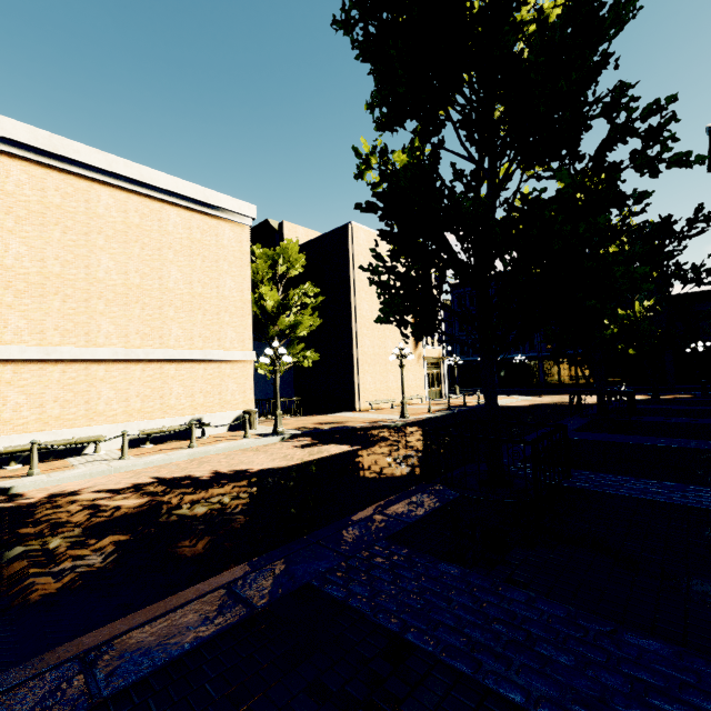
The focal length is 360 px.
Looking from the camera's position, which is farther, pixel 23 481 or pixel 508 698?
pixel 23 481

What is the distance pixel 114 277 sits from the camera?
12.8m

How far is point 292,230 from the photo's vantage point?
2677 centimetres

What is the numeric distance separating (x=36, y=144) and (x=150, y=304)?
5.74 meters

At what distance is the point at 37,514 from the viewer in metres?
6.58

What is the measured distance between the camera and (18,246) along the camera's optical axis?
11.0m

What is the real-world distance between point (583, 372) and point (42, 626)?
39.4 metres

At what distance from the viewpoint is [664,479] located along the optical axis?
6.73m

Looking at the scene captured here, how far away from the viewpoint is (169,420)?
13.7 meters

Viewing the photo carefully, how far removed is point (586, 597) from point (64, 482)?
1073cm

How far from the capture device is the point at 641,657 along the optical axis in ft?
8.69

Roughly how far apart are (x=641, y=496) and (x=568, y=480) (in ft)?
3.78

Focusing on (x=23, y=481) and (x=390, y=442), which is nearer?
(x=23, y=481)

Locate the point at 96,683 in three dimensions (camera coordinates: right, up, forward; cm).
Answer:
(-191, -242, 262)

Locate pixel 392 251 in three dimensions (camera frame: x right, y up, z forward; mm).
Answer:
(679, 1895, 6484)

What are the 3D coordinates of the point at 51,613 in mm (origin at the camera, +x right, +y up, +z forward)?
(-3147, -2675, 3682)

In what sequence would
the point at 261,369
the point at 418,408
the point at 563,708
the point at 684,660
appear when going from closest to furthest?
the point at 563,708 → the point at 684,660 → the point at 261,369 → the point at 418,408

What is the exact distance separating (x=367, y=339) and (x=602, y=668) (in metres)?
20.3

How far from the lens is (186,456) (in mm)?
10766

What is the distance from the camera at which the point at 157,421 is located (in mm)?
13352

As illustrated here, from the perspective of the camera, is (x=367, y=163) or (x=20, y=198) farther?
(x=20, y=198)

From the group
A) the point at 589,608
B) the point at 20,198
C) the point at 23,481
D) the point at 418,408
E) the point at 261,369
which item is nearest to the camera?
the point at 589,608

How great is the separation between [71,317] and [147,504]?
8406 mm
